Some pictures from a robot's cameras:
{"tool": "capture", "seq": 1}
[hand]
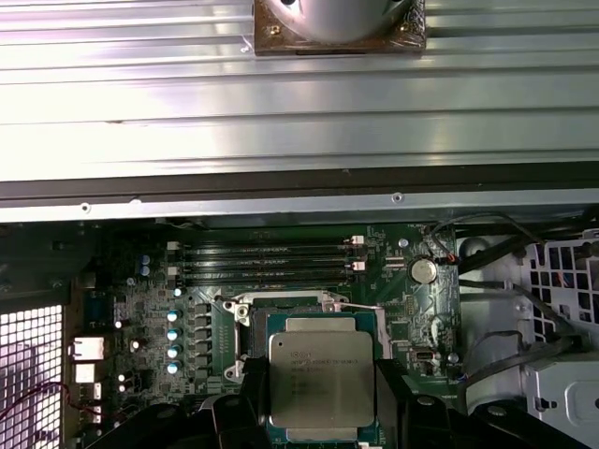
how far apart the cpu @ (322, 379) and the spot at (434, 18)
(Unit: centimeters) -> 34 centimeters
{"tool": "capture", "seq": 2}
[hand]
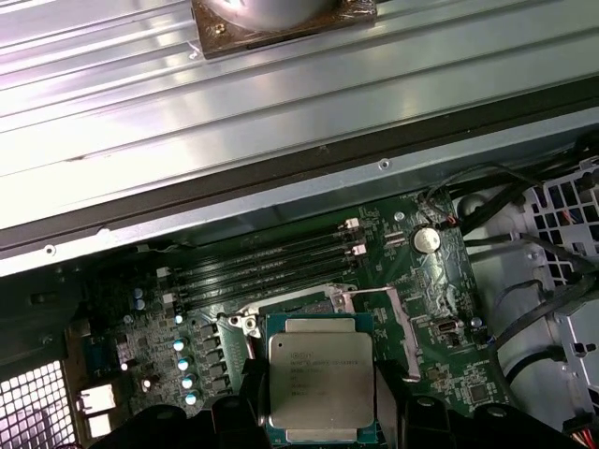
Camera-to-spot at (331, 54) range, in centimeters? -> 32 centimeters
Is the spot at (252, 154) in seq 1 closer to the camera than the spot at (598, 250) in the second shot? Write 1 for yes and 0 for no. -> 0
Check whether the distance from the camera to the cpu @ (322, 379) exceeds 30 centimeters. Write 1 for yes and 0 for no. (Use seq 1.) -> 0
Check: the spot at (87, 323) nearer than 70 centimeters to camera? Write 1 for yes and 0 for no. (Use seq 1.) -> 1
